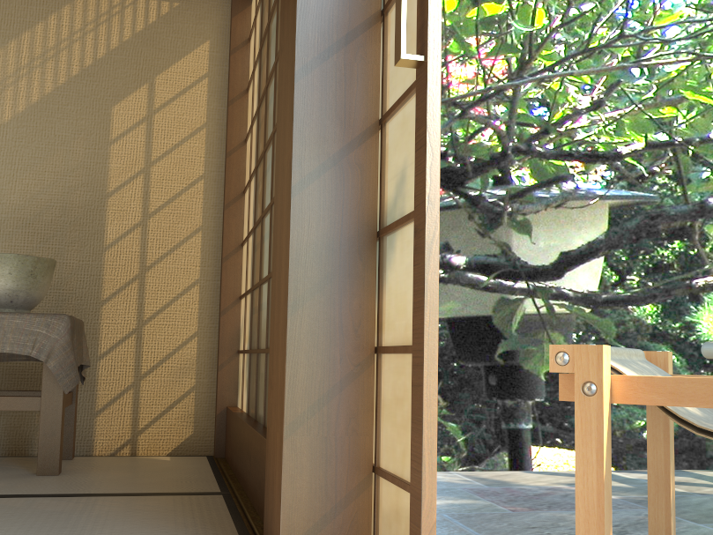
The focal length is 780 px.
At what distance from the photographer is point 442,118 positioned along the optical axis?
27.7 feet

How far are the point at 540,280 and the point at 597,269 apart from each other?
21.7 inches

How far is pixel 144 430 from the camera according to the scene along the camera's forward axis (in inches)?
139

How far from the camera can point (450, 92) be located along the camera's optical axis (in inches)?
332

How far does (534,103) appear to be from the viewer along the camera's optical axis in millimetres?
8000

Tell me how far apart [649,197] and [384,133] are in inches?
244

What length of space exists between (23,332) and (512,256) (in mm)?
5835

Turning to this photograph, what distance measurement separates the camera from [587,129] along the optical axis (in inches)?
303

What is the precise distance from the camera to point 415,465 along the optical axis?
1.36 metres

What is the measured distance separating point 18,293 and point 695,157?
6.08m

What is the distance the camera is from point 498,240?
8022 mm

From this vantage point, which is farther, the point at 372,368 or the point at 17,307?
the point at 17,307

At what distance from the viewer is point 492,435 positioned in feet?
25.6

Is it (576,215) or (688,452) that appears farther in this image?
(576,215)

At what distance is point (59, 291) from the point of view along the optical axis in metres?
3.50

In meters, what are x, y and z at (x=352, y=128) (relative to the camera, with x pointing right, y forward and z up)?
(-0.01, 1.69, 0.30)

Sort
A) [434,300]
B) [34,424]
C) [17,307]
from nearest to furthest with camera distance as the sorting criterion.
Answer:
1. [434,300]
2. [17,307]
3. [34,424]

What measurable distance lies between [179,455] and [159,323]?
2.00ft

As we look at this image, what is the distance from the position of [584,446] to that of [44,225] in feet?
8.97

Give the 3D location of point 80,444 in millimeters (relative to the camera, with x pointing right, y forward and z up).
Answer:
(-1234, 3453, -792)

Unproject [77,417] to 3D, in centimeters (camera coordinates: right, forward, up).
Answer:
(-125, 346, -67)

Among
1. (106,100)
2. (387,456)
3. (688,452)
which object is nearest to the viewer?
(387,456)

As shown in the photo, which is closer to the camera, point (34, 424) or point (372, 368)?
point (372, 368)
